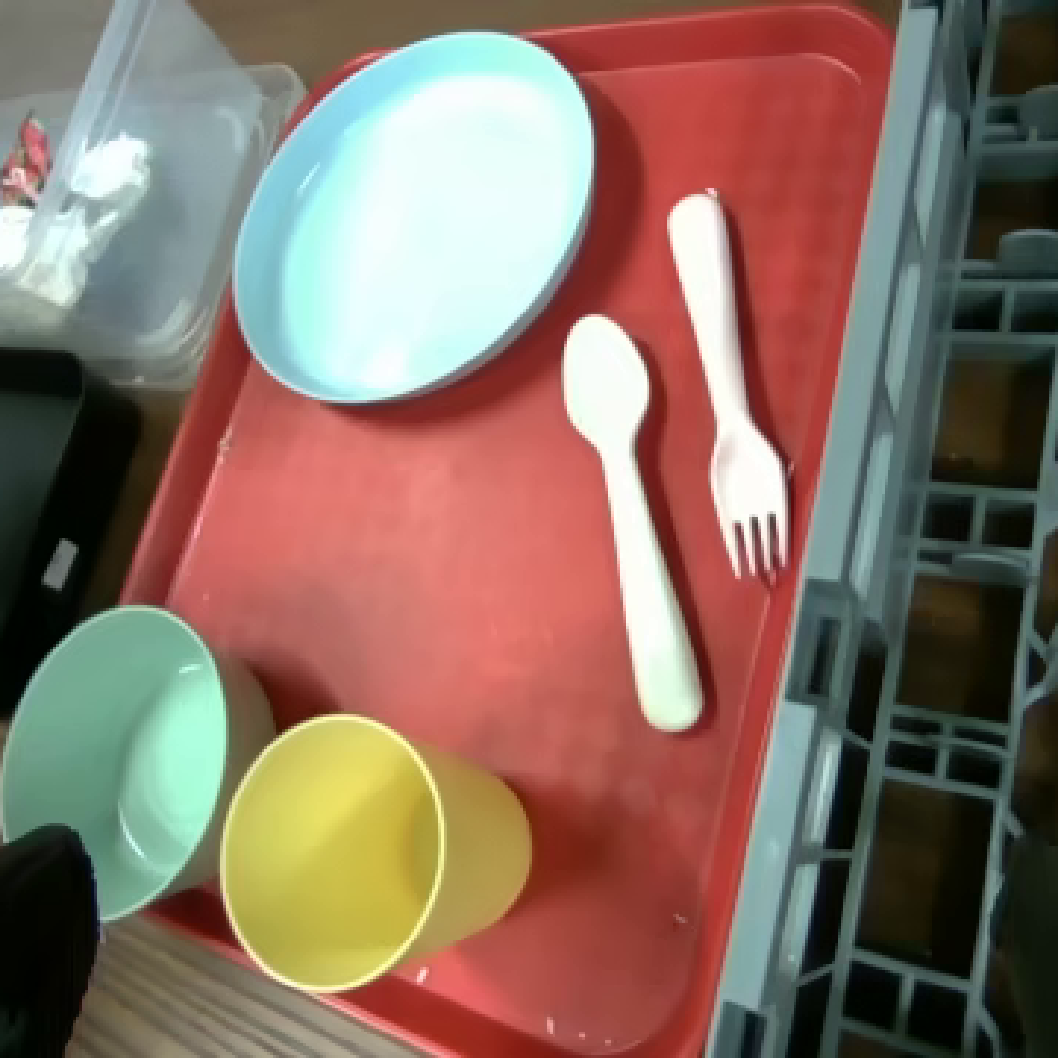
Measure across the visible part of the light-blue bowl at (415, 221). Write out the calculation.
Real span ≈ 18.3 cm
Edges: (282, 382), (551, 59)
Span in pixels = √((551 - 282)² + (382 - 59)²) = 420 px
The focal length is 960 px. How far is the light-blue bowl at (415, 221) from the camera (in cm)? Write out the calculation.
Distance from the camera = focal length × real span / span in pixels = 960 × 18.3 / 420 = 41.8 cm
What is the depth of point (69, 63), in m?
0.537
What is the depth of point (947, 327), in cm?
31.0
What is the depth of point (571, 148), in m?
0.399
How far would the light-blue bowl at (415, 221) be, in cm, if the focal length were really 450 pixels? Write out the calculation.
Distance from the camera = focal length × real span / span in pixels = 450 × 18.3 / 420 = 19.6 cm
